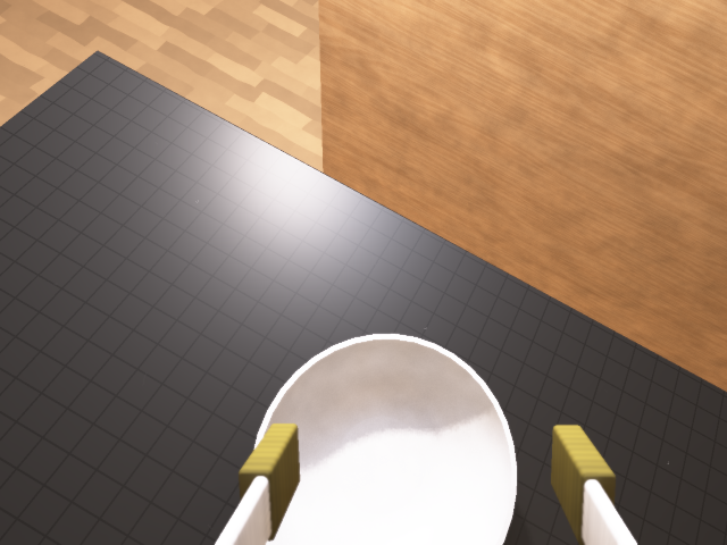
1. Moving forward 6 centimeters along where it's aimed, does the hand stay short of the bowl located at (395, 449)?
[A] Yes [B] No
[A]
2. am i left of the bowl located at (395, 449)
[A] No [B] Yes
[A]
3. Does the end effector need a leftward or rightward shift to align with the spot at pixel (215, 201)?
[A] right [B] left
[B]
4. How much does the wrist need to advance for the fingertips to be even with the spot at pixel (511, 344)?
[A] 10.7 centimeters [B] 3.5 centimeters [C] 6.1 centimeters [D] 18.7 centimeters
[D]
